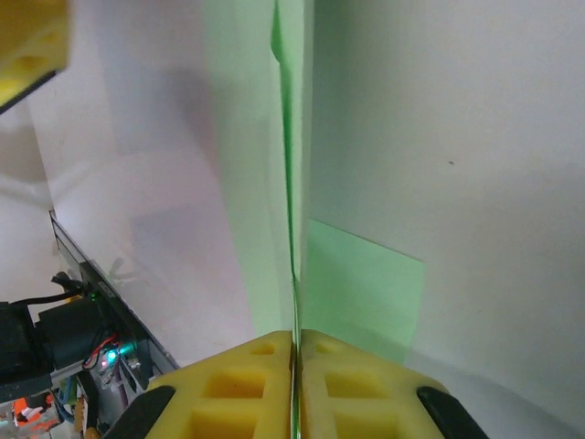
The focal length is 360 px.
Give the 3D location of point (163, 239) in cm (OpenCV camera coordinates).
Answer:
(-8.3, 1.3, 23.2)

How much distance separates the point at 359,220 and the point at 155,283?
206 millimetres

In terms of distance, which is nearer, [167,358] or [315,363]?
[315,363]

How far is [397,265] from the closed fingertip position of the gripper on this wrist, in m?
0.04

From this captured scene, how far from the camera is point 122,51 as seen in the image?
0.680ft

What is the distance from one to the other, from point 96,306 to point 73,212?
141 millimetres

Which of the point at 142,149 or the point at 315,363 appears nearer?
the point at 315,363

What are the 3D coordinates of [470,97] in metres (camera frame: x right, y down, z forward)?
(0.038, -0.026, 0.075)

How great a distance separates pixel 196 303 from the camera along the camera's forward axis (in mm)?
215

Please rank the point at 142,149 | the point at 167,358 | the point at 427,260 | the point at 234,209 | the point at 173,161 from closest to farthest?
the point at 427,260 → the point at 234,209 → the point at 173,161 → the point at 142,149 → the point at 167,358

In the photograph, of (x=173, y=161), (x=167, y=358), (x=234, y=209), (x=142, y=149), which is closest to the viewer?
(x=234, y=209)

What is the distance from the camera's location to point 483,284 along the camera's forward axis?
8.3cm

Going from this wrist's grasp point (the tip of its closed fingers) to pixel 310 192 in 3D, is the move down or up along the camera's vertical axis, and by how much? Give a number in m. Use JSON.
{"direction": "up", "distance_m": 0.043}

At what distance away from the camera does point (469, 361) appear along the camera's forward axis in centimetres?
9.0

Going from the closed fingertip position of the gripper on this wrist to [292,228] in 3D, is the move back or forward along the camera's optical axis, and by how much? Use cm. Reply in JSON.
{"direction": "forward", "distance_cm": 2.8}

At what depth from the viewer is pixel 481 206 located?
0.259ft

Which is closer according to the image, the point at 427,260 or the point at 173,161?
the point at 427,260

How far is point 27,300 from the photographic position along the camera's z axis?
0.36m

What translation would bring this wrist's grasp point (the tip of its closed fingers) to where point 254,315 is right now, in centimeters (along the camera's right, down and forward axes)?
(-1.8, 1.1, 7.3)

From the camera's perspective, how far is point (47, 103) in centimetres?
40.9

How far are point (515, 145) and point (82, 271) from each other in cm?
49.8

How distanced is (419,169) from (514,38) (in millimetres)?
32

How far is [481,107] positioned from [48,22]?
0.333ft

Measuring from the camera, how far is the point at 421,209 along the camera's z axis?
0.09m

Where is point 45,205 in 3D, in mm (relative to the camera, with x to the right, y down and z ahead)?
(-415, -24, 601)

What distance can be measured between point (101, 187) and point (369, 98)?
0.29 meters

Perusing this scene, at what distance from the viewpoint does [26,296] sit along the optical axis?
621 millimetres
